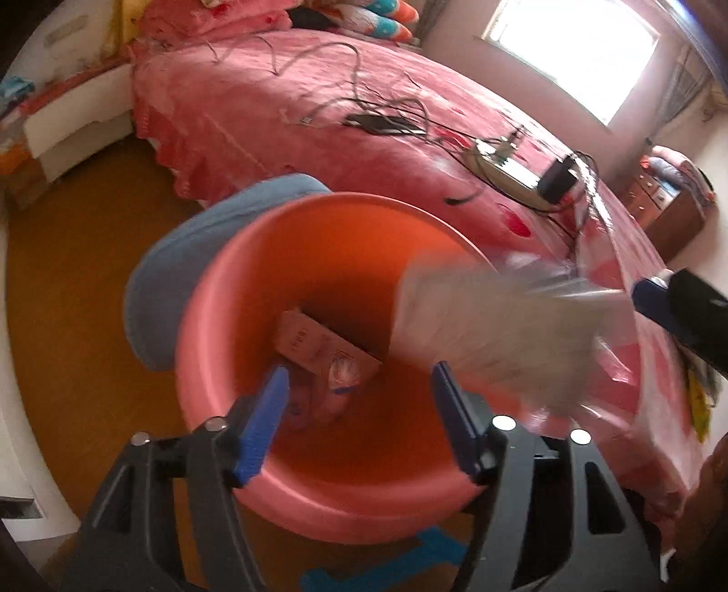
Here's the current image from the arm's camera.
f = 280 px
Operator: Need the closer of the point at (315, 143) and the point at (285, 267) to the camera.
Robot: The point at (285, 267), by the look of it.
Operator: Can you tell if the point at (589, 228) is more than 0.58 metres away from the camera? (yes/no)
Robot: no
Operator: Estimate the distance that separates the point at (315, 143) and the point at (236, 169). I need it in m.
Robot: Around 0.176 metres, point to point.
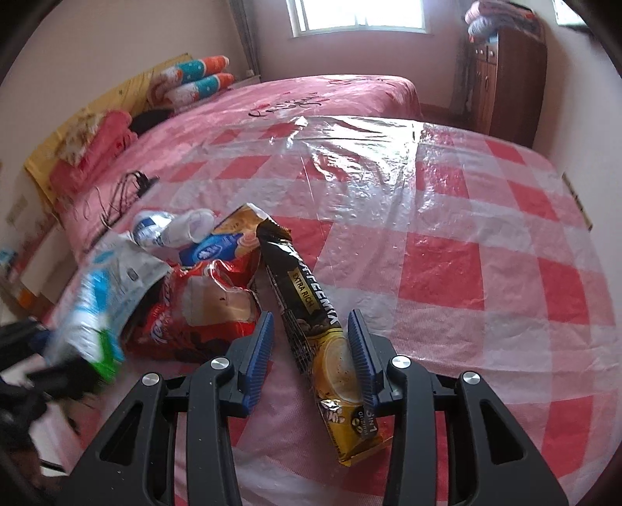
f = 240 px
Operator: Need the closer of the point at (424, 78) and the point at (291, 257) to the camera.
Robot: The point at (291, 257), by the look of it.
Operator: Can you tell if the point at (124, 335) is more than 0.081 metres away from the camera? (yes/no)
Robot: yes
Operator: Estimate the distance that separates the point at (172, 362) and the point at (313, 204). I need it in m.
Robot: Around 0.165 metres, point to point.
